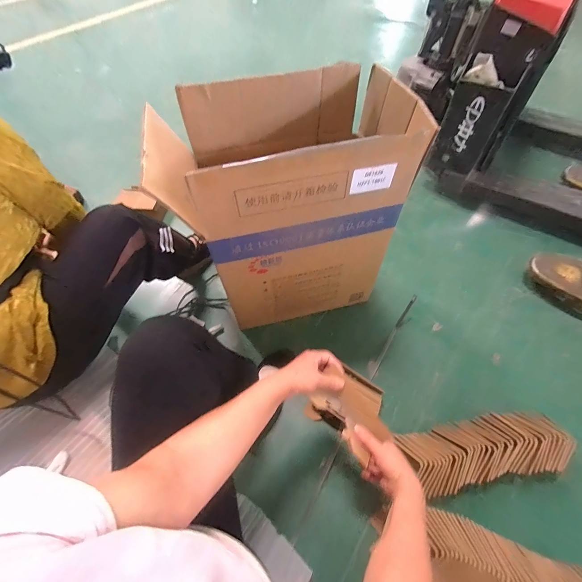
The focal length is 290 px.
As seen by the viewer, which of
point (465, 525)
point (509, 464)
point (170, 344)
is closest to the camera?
point (170, 344)

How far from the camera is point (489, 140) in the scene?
1.005 m

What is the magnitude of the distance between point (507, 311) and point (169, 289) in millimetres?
1061

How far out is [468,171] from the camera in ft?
3.537

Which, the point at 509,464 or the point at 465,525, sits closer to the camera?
the point at 465,525

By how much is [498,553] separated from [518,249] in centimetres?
85.9

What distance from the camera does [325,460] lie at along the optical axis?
0.682 meters

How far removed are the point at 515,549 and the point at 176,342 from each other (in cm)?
71.1

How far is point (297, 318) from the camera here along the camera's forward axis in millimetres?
879

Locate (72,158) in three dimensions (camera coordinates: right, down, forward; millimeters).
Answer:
(-1061, -646, 1405)

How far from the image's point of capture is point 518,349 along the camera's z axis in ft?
2.730

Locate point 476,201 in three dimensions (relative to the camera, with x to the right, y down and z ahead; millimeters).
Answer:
(709, -343, 1101)

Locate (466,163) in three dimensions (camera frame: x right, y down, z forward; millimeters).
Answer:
(645, -471, 1063)

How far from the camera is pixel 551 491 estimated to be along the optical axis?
24.62 inches

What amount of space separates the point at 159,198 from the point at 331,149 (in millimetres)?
282

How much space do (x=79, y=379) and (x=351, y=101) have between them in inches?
35.93

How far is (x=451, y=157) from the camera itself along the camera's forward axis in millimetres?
1063

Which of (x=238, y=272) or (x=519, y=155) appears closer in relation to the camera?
(x=238, y=272)

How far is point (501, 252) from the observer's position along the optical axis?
986 mm

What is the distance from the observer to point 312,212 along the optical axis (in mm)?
540

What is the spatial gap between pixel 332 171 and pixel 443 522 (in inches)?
27.16

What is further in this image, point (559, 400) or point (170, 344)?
point (559, 400)

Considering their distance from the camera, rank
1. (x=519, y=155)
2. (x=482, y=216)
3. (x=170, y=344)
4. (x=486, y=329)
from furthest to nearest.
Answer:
1. (x=519, y=155)
2. (x=482, y=216)
3. (x=486, y=329)
4. (x=170, y=344)
